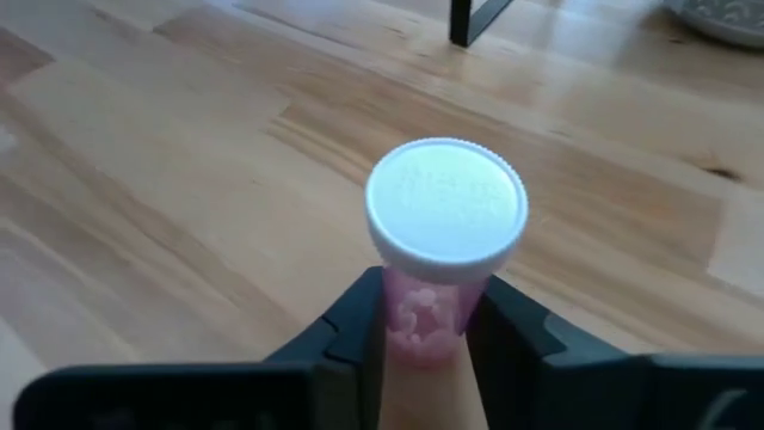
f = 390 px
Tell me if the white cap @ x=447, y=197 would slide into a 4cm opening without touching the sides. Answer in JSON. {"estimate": true}
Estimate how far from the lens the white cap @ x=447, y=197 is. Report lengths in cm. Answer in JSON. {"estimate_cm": 6.3}
